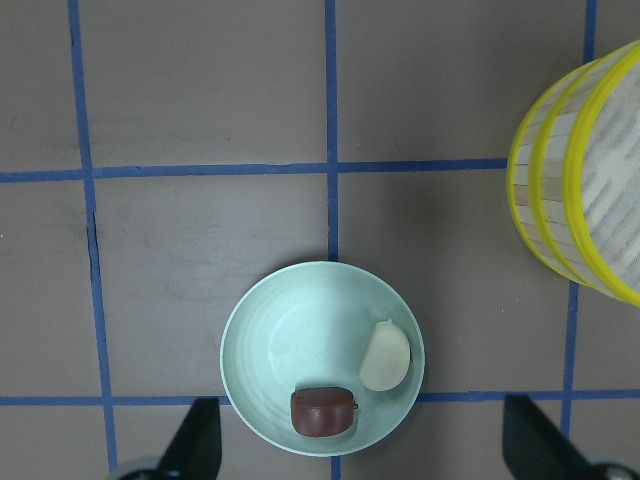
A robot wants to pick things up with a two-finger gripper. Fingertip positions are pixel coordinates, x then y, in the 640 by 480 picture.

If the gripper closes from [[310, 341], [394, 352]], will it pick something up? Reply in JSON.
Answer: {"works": false, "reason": "too_narrow"}

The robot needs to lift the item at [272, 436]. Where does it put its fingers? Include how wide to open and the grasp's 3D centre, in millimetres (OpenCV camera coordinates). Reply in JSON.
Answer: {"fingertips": [[348, 356], [432, 361]], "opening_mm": 84, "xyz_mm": [66, 120, 464]}

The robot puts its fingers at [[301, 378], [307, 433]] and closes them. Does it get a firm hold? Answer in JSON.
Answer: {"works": true}

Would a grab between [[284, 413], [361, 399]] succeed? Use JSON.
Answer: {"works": true}

